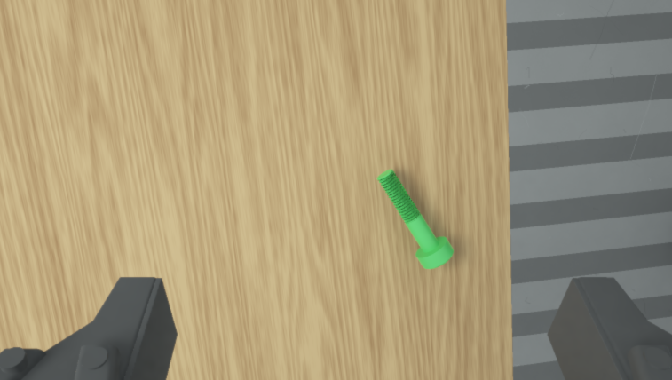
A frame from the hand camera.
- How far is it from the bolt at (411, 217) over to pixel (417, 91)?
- 2.6in.
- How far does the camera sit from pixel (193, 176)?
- 10.7in.
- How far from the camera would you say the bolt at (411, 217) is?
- 10.9in.
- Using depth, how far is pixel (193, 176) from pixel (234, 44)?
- 2.8in.
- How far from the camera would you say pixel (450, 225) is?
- 11.6in.
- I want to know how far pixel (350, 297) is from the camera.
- 11.5in.
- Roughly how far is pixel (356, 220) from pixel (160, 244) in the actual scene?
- 4.1in.
